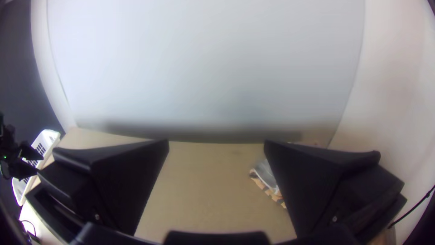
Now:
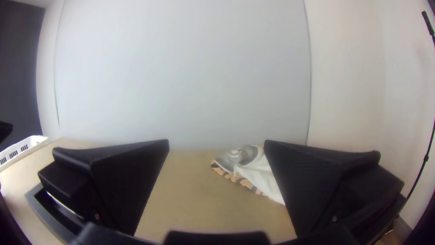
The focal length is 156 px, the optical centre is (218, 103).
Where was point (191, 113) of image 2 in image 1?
[220, 88]
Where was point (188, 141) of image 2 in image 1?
[215, 118]
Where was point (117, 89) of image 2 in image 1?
[123, 62]
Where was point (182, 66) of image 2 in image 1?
[207, 29]
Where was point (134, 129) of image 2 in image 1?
[150, 105]
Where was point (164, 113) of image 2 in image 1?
[185, 88]
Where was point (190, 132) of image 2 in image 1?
[218, 108]
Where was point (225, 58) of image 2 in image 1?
[266, 20]
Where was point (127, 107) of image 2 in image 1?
[138, 82]
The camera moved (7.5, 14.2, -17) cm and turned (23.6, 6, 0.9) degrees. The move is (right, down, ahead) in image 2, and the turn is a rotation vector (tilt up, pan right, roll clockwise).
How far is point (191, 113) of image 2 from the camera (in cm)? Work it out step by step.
Match in image 1: (220, 88)
Lens distortion: small
Corrected for the turn = (220, 88) rotated by (-23.6, -6, -0.9) degrees = (203, 154)
Parallax in y = 154 - 113 = 41 px
Pixels from centre = 154 - 103 = 51 px
Depth = (focal length × move down - pixels from centre × move ahead) / parallax = (156 × 14.2 - 51 × (-17)) / 41 = (2215.2 - (-867)) / 41 = 3082.2 / 41 = 75.2 cm
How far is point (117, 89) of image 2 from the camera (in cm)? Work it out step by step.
Match in image 1: (123, 62)
Lens distortion: too large to triangulate
Depth ≈ 72.9 cm
